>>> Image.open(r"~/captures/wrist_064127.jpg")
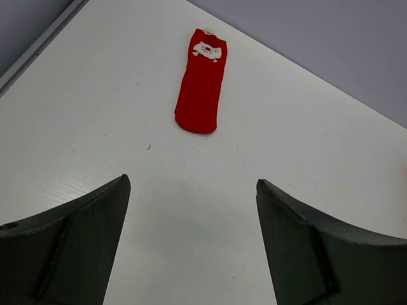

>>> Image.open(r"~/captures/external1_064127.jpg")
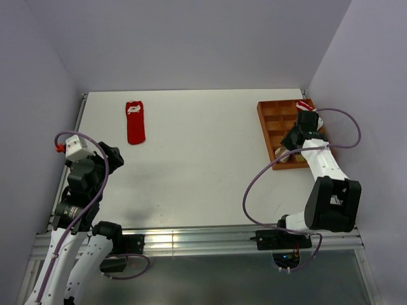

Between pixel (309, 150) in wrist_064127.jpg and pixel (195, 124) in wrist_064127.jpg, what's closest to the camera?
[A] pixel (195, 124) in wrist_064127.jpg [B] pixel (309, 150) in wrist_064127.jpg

[A]

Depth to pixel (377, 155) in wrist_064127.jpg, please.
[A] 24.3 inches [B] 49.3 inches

[A]

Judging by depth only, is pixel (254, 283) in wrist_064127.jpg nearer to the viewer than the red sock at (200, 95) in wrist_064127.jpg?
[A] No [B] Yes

[B]

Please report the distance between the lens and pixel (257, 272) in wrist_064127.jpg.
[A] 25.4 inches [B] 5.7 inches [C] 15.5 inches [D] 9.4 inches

[C]

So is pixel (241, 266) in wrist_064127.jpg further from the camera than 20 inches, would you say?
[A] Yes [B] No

[B]

